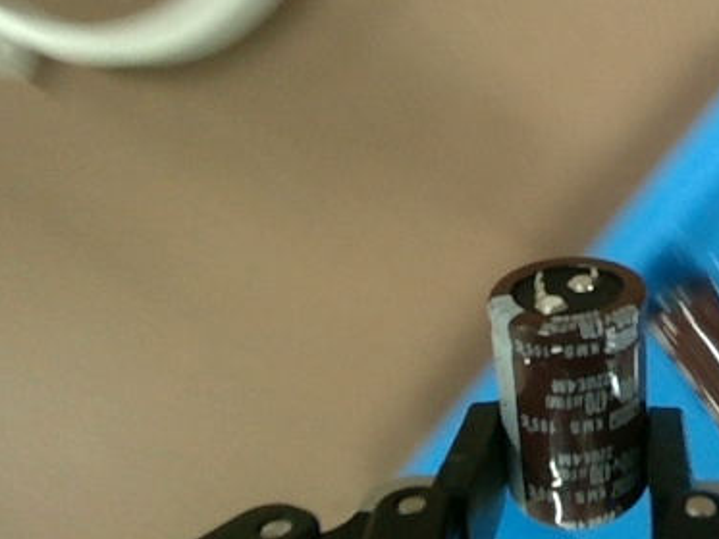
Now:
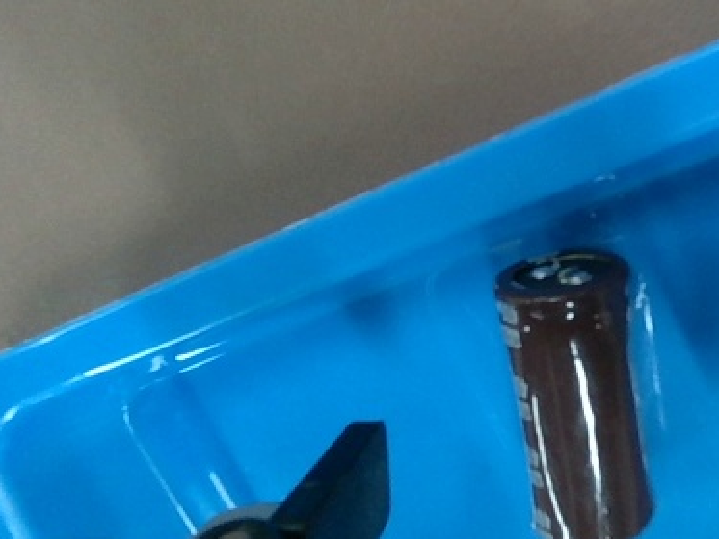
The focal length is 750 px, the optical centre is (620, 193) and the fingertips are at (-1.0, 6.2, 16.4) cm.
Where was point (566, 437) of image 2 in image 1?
out of view
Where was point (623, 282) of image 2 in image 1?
[712, 288]
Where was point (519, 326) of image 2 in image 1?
[669, 335]
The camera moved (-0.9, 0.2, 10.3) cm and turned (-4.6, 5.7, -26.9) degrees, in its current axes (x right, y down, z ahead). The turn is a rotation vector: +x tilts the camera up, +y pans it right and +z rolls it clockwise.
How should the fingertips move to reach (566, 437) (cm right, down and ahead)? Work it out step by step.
Match in image 1: out of view, so can't triangulate
Estimated depth: about 15.3 cm
Right of the camera = (x - centre x) * depth / focal length = (566 - 620) * 15.3 / 750 = -1.1 cm
Down from the camera = (y - centre y) * depth / focal length = (437 - 193) * 15.3 / 750 = 5.0 cm
Offset = (right, down, depth) - fingertips = (-1.1, 5.0, 15.3) - (-1.0, 6.2, 16.4) = (-0.1, -1.2, -1.1) cm
Would closing now pinch that exact spot? maybe
